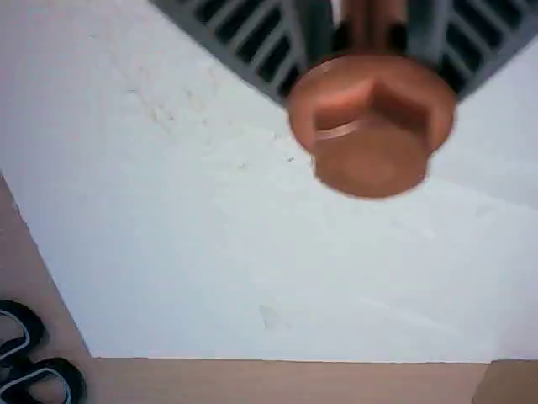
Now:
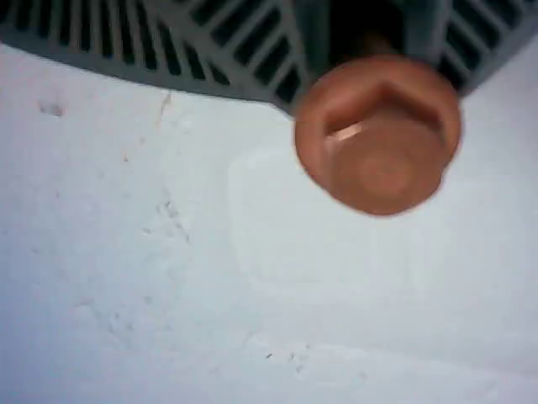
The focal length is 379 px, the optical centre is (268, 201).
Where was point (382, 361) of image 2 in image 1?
out of view
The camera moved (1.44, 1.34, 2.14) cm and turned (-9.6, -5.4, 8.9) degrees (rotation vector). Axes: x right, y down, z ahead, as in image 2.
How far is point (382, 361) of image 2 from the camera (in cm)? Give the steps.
Same point in image 1: out of view, so can't triangulate
Depth ≈ 22.8 cm
